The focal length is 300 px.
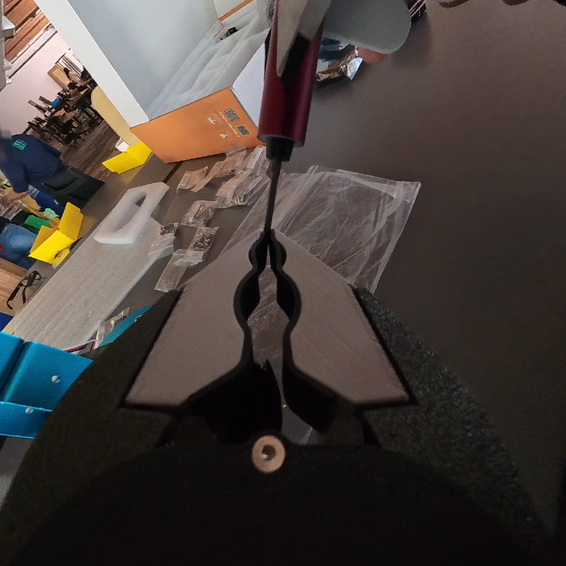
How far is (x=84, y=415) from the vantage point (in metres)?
0.062

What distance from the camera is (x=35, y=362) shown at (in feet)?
0.421

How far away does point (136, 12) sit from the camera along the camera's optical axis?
43.1 cm

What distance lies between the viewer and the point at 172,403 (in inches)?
2.55

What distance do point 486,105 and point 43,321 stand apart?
25.50 inches

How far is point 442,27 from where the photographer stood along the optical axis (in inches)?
12.53

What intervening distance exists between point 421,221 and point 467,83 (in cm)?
15.4

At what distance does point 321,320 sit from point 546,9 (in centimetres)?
38.0

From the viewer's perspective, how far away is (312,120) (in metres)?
0.364

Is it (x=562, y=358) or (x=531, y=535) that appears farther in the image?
(x=562, y=358)

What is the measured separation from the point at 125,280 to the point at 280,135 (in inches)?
14.70

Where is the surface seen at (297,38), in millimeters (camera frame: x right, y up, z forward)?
(5, 83, 94)

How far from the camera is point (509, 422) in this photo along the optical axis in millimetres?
151

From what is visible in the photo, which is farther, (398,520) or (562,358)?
(562,358)

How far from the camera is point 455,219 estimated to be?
0.209 m

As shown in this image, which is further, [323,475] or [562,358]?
[562,358]

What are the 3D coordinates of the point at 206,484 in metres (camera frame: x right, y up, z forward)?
(-0.012, -0.032, 0.050)

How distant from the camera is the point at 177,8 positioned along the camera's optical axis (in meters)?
0.492

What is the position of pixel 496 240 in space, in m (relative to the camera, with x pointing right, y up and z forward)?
(0.133, 0.028, 0.189)

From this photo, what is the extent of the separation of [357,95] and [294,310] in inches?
13.52

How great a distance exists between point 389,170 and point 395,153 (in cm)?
2.0
